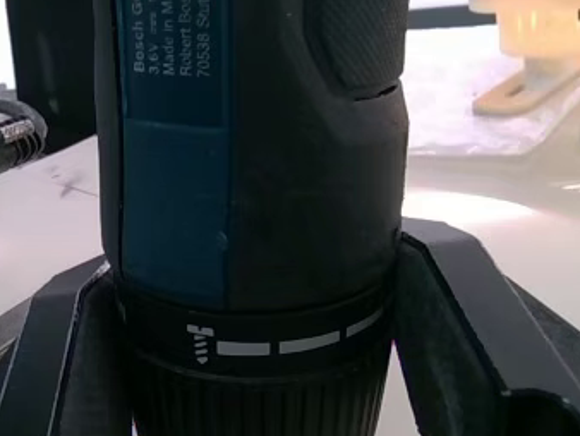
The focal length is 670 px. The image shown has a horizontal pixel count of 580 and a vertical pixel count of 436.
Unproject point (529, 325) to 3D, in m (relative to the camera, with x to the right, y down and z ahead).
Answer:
(0.023, 0.011, 0.070)

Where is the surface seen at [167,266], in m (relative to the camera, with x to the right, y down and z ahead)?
(-0.014, 0.006, 0.075)

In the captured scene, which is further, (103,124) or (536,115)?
(536,115)

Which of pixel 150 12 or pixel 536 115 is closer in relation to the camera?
pixel 150 12

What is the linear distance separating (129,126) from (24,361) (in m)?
0.027

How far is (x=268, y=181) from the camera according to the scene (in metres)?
0.070

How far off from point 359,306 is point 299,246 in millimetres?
13

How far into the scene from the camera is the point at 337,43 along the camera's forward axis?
0.224 ft

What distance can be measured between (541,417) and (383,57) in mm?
38

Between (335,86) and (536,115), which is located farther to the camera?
(536,115)

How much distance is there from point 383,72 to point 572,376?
1.37 inches

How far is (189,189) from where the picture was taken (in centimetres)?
7.1

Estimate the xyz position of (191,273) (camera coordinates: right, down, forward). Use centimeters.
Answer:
(-1.1, 0.6, 7.4)

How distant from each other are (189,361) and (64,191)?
1.700ft

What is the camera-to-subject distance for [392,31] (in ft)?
0.237

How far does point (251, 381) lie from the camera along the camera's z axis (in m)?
0.079

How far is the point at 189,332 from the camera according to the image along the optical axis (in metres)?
0.077

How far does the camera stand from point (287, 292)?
0.075 metres

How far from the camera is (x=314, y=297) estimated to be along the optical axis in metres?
0.077

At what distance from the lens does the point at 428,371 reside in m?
0.080
